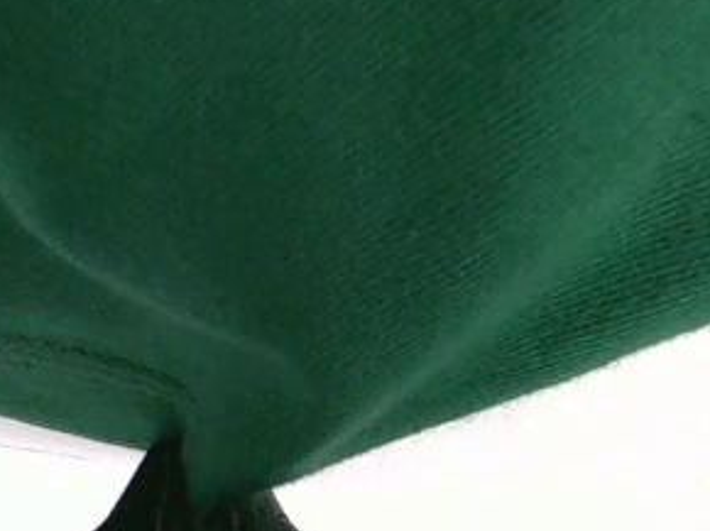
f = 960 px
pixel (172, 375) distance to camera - 121 mm
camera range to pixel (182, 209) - 92 mm
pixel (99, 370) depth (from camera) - 123 mm
